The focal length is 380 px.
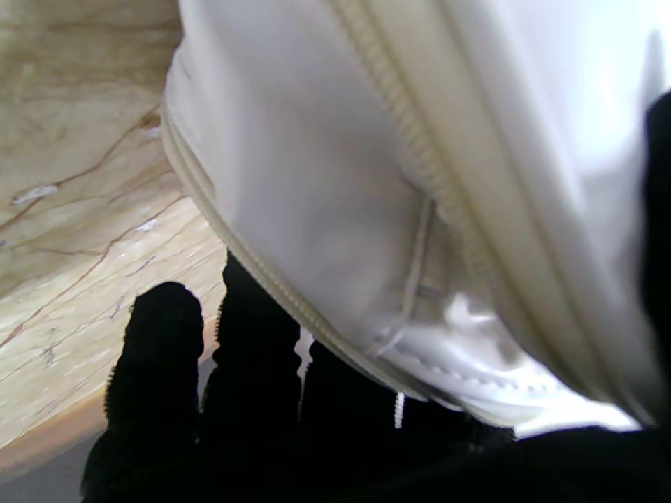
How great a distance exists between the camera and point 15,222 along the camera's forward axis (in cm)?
10.3

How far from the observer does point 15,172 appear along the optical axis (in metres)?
0.089

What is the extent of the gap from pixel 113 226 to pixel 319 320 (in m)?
0.104

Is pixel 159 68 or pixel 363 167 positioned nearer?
pixel 363 167

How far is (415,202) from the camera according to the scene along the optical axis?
0.069 meters

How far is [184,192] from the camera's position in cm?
15.4

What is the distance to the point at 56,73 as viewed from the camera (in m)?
0.076

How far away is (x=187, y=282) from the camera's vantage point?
0.850 ft

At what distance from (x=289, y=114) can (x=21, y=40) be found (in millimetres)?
53

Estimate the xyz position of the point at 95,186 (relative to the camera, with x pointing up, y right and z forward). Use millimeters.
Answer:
(20, -75, 114)

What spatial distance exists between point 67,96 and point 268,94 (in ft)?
0.172

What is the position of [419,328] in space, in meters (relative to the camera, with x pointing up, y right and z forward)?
(-0.015, 0.016, 0.074)

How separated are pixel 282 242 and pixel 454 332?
0.123 feet

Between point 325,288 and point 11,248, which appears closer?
point 325,288

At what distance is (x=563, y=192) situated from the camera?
0.056m

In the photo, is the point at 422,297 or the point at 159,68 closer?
the point at 422,297

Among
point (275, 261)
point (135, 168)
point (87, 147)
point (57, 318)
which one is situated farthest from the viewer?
point (57, 318)

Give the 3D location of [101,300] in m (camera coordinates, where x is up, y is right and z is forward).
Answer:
(-0.025, -0.120, 0.188)

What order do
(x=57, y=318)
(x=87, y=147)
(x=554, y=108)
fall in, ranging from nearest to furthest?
(x=554, y=108)
(x=87, y=147)
(x=57, y=318)

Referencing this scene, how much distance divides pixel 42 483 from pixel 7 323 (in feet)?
0.844

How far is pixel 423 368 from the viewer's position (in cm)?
7.8

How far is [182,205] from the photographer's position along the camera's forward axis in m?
0.163

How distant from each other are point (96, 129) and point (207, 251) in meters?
0.141
